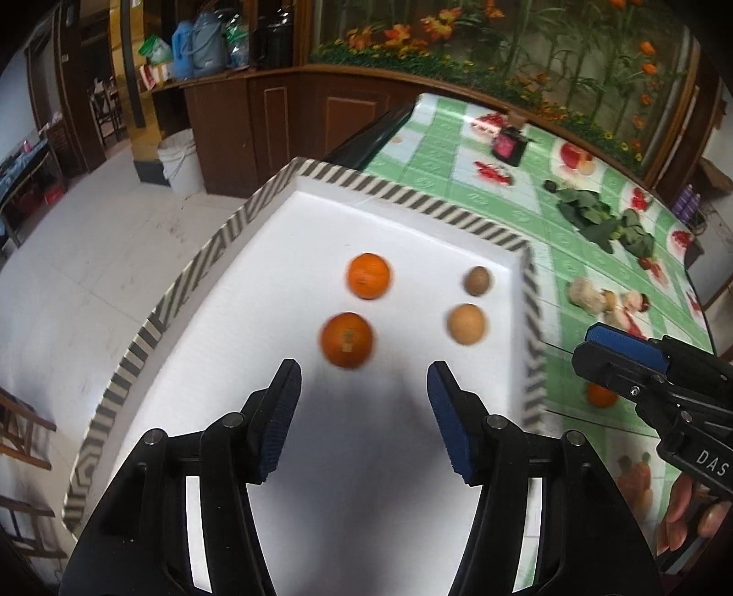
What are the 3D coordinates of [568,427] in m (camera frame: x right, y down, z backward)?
(0.155, 0.098, -0.158)

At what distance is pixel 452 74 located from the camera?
0.881 metres

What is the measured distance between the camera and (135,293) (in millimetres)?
997

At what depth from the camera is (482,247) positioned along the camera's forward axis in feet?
0.773

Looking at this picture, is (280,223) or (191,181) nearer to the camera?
(280,223)

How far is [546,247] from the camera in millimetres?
278

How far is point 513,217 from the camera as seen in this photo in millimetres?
302

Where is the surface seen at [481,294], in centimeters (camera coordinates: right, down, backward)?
(9.1, -0.3, -21.1)

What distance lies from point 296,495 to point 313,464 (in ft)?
0.067

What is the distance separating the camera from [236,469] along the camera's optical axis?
5.5 centimetres

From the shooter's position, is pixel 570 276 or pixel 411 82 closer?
pixel 570 276

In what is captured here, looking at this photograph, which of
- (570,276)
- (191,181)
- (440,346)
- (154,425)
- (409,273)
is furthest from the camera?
(191,181)

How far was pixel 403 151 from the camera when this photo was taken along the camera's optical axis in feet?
1.192

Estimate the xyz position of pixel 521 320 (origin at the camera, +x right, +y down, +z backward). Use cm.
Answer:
(11.9, 1.7, -19.3)

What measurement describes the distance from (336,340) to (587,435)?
0.693 feet

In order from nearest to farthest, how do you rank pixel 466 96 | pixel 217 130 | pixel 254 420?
pixel 254 420
pixel 466 96
pixel 217 130

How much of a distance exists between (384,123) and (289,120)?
3.318 feet

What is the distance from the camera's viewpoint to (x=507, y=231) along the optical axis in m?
0.219

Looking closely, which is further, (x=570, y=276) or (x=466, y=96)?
(x=466, y=96)

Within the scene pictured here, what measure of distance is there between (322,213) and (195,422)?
7.59 inches

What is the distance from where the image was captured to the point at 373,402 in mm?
156

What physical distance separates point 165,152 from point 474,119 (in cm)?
165.9

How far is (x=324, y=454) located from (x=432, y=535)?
0.079 m
